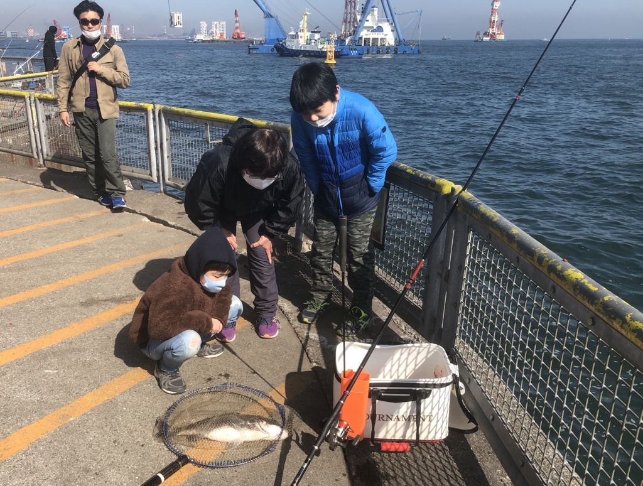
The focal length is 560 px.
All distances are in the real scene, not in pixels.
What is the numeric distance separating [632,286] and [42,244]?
831 centimetres

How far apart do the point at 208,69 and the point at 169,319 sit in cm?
6397

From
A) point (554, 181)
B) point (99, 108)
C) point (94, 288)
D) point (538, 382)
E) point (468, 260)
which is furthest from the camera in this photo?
point (554, 181)

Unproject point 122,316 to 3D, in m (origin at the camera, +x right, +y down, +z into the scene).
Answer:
(-1.42, 0.52, 3.97)

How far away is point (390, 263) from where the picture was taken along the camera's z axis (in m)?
4.10

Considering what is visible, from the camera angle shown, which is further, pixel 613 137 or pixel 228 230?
pixel 613 137

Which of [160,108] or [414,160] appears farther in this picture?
[414,160]

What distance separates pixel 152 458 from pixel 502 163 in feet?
52.7

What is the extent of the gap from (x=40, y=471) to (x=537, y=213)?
11803 millimetres

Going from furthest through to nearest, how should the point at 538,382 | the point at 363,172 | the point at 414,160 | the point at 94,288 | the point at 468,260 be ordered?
the point at 414,160 > the point at 94,288 > the point at 363,172 > the point at 468,260 > the point at 538,382

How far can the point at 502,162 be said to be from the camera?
1709 centimetres

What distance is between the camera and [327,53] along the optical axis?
79062mm

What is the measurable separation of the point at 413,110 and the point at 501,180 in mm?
15333

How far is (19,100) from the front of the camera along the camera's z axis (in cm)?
751

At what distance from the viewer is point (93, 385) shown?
10.6 ft

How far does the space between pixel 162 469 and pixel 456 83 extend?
45.6 m

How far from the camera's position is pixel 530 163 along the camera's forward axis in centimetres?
1700

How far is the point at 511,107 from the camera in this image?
11.8ft

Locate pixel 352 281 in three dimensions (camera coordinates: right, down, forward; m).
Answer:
(0.22, 0.27, 3.90)

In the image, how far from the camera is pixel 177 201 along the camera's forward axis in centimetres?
631

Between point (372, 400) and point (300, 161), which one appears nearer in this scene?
point (372, 400)

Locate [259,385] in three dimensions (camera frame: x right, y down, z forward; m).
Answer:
(-0.37, 0.85, 3.30)

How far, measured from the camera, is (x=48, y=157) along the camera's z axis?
7488mm
